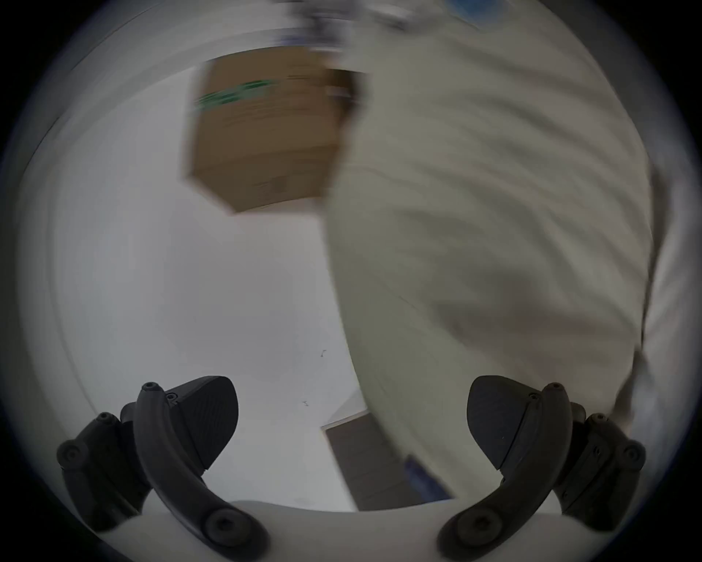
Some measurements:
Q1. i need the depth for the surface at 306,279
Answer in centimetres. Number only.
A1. 117.4

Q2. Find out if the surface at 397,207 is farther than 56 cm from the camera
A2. No.

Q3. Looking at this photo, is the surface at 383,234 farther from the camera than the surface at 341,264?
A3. No.

